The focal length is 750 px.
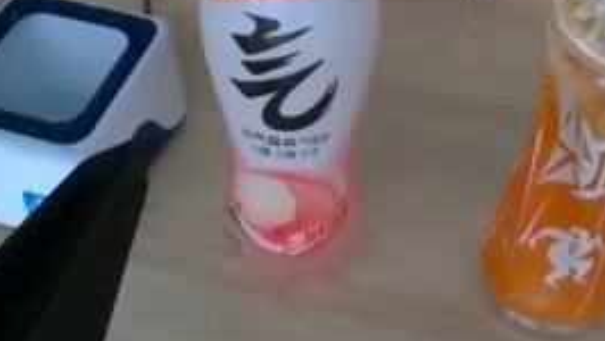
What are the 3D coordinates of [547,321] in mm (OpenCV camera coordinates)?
(113, 70, 333)

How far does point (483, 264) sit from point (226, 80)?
157 millimetres

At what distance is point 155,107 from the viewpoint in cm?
41.1

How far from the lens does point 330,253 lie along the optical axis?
1.128ft

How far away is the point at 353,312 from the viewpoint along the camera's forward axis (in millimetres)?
363

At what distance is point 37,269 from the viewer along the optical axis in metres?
0.09

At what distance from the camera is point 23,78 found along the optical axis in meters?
0.39

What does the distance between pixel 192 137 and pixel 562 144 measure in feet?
0.78

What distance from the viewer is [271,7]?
244mm

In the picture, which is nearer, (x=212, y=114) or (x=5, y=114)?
(x=5, y=114)

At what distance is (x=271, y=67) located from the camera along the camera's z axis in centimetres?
26.2

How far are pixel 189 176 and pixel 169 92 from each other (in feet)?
0.16

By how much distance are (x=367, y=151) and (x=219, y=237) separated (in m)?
0.10

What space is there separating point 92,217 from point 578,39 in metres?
0.19

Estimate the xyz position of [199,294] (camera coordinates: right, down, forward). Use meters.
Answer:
(-0.050, 0.062, 0.373)

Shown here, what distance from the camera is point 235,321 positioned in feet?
1.19

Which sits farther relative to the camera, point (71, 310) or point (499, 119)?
point (499, 119)

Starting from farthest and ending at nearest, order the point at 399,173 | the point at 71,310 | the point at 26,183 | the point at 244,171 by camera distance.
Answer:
1. the point at 399,173
2. the point at 26,183
3. the point at 244,171
4. the point at 71,310

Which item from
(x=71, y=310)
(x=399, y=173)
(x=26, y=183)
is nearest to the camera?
(x=71, y=310)

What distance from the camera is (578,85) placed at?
24.7cm

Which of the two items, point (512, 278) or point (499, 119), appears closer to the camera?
point (512, 278)

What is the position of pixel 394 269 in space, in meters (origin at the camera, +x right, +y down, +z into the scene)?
(0.047, 0.051, 0.379)

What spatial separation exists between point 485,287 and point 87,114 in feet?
0.69
